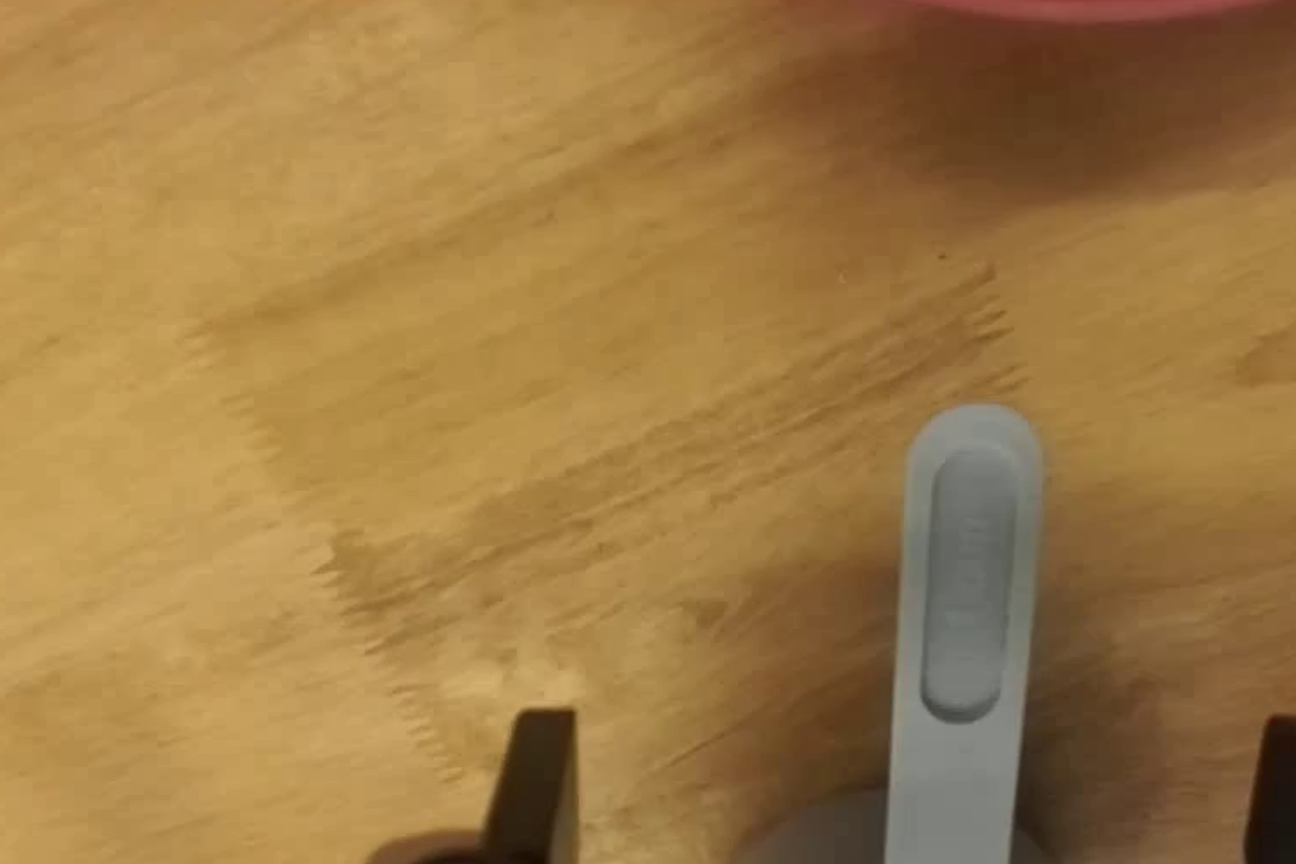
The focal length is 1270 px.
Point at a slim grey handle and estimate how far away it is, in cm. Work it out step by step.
Position in the image: (972, 465)
Edge pixels: (898, 659), (1027, 667)
Size in pixels = sqrt((1027 - 898)**2 + (667 - 659)**2) = 129 px
Physical size ~ 1.8 cm
Distance from the camera = focal length * physical size / size in pixels = 1270 * 1.8 / 129 = 17.7 cm
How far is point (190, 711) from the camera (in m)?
0.255
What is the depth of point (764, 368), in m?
0.221
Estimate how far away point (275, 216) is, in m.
0.213
